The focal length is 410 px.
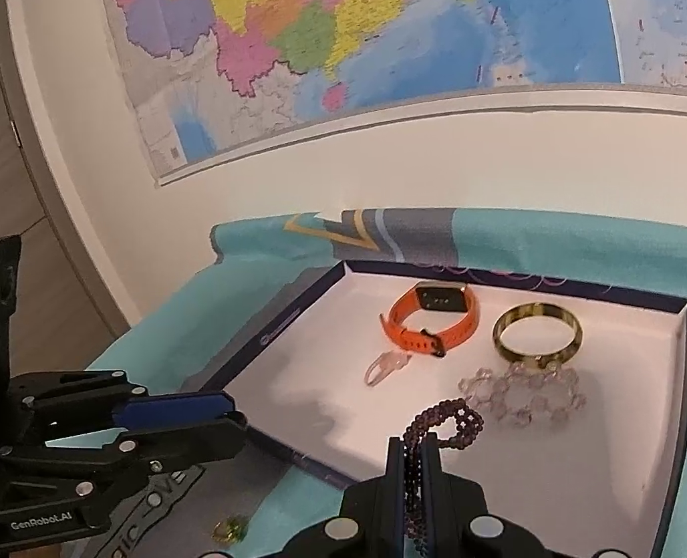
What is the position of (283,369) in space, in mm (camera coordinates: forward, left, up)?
(320, 49, -71)

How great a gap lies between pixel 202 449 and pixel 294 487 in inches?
3.59

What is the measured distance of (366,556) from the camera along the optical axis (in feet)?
0.217

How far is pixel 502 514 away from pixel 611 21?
1.096ft

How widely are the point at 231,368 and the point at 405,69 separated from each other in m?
0.299

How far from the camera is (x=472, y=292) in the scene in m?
0.293

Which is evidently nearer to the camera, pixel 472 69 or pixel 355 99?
pixel 472 69

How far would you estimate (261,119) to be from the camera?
1.619 ft

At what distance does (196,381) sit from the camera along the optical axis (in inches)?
13.97

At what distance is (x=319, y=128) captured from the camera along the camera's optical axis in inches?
17.47

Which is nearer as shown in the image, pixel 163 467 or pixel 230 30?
pixel 163 467

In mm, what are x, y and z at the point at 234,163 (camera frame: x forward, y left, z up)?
(575, 163, 172)

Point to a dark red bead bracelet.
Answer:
[440,414]

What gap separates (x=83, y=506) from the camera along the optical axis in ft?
0.336

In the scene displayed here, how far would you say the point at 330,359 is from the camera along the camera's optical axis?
313mm

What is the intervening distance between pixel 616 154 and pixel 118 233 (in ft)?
4.030

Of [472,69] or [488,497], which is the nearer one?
[488,497]

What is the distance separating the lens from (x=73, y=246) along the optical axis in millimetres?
1228
